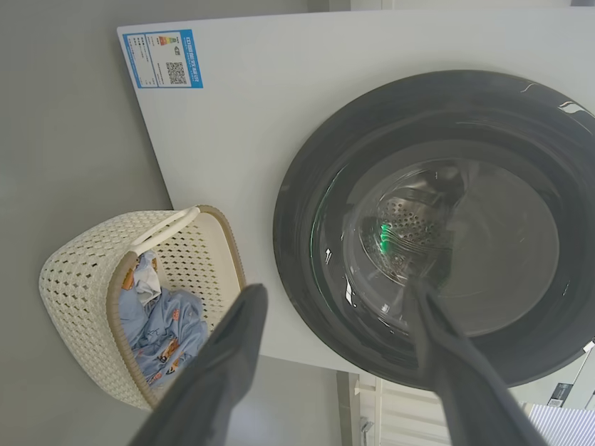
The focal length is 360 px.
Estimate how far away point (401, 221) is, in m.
0.52
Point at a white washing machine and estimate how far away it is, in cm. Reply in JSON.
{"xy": [531, 157], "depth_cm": 39.2}
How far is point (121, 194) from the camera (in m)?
0.49
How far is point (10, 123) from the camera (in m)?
0.35
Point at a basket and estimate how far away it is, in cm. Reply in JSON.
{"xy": [85, 269], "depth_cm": 37.2}
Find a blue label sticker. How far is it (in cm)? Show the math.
Position in the image: (161, 50)
Edge pixels: (160, 31), (164, 88)
Apparent size = sqrt((164 - 160)^2 + (88 - 31)^2) = 57 px
Physical size ≈ 6.6 cm
Distance = focal length * physical size / apparent size = 360 * 6.6 / 57 = 41.7 cm
